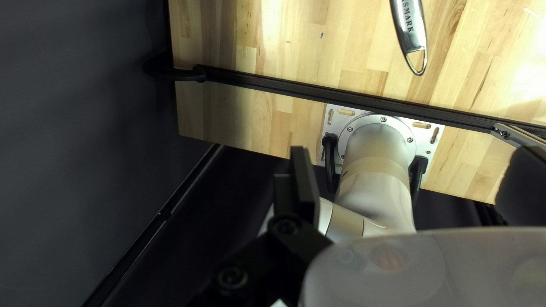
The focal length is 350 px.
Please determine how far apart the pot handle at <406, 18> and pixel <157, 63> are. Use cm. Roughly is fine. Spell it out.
Forty-two centimetres.
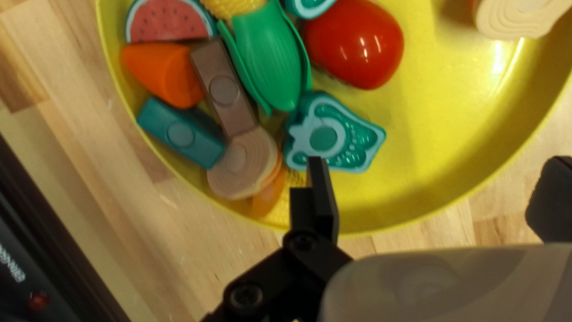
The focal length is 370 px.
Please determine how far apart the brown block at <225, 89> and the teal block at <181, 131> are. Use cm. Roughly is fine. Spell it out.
Four centimetres.
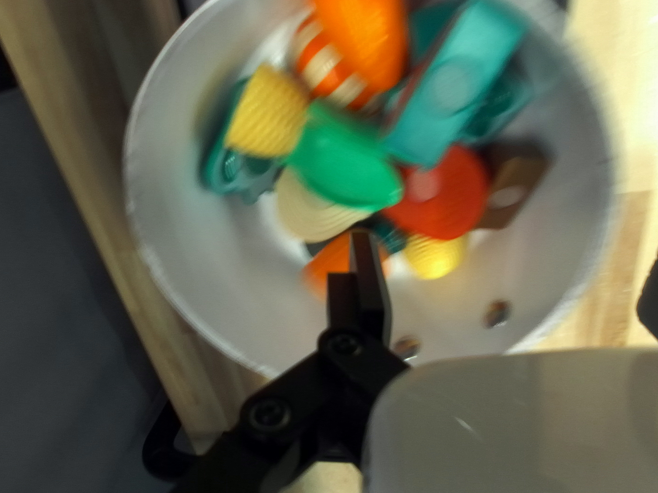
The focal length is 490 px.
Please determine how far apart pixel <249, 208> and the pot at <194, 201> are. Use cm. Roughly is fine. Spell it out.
Four centimetres.
